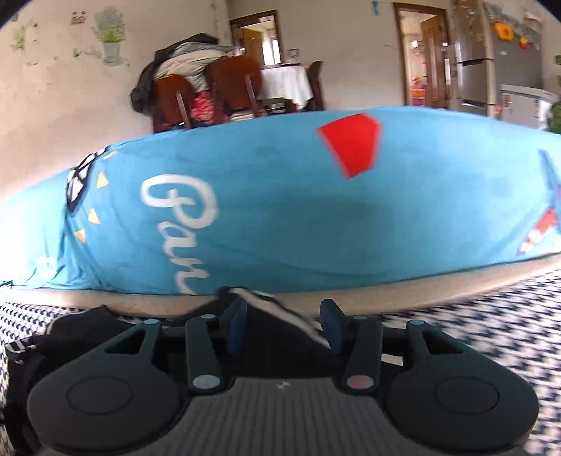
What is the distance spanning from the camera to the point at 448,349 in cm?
6.7

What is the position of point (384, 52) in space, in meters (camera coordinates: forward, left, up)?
(2.781, -1.449, 2.733)

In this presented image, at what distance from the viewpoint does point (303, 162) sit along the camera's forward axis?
8.97 inches

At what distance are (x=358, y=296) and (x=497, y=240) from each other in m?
0.182

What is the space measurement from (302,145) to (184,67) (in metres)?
1.463

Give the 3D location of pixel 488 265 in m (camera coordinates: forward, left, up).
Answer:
(0.232, -0.237, -0.025)

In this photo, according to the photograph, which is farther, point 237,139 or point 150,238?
point 150,238

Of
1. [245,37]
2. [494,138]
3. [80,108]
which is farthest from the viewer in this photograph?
[245,37]

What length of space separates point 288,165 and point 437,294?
19.0 centimetres

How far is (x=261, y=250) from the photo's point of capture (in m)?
0.252

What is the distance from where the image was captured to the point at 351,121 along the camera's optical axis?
0.728ft

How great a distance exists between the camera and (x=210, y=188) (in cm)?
24.0

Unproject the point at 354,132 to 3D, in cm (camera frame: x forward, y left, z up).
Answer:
(22.0, -6.6, 10.3)

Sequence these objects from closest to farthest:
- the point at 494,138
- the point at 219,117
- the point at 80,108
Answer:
the point at 494,138 → the point at 80,108 → the point at 219,117

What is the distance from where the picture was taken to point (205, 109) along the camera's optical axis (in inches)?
55.90

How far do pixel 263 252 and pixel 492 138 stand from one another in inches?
11.16

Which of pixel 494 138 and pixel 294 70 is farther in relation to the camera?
pixel 294 70

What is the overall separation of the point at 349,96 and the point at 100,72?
10.358 feet

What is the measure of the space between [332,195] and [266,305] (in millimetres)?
114

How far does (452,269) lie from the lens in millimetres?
238

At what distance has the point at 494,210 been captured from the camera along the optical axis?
0.217 meters

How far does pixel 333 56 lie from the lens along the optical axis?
9.774 feet

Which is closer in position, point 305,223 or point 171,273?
point 305,223
